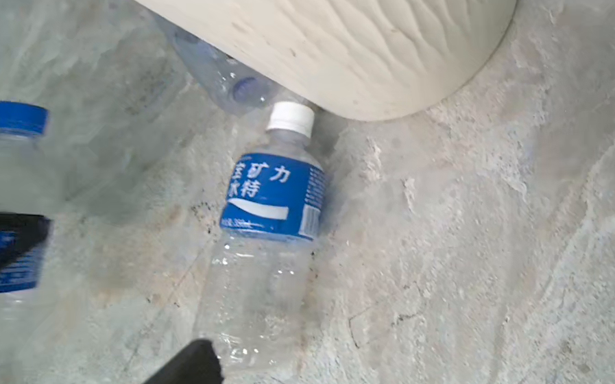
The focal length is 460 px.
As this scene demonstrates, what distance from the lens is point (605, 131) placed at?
262mm

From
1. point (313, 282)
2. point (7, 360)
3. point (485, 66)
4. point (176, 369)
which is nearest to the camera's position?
point (176, 369)

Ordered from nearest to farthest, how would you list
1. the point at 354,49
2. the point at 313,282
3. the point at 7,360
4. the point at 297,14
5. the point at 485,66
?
the point at 297,14
the point at 354,49
the point at 485,66
the point at 313,282
the point at 7,360

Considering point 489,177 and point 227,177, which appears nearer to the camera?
point 489,177

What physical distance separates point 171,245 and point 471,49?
29.0 cm

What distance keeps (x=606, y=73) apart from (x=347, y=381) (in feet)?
0.842

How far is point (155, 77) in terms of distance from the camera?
1.672 feet

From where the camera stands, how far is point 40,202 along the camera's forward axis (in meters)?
0.545

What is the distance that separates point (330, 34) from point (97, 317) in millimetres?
335

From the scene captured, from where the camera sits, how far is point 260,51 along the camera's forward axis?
0.247 metres

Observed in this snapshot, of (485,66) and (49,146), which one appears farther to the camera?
(49,146)

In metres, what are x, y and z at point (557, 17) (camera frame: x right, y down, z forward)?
(0.179, -0.116, 0.292)

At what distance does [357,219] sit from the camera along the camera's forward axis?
351mm

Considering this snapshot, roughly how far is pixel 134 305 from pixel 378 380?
22.0 cm

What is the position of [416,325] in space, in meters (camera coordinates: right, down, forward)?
(0.072, 0.080, 0.310)

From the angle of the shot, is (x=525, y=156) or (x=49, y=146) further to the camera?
(x=49, y=146)

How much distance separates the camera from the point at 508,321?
27.8 centimetres

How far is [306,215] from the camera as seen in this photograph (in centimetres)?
32.9

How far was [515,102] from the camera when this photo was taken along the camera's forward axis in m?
0.299

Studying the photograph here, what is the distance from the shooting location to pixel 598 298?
0.250 m

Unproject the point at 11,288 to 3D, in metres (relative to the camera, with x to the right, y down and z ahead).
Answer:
(-0.173, 0.050, 0.369)

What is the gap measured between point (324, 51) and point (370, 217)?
0.139 meters

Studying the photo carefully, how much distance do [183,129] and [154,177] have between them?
0.149 ft
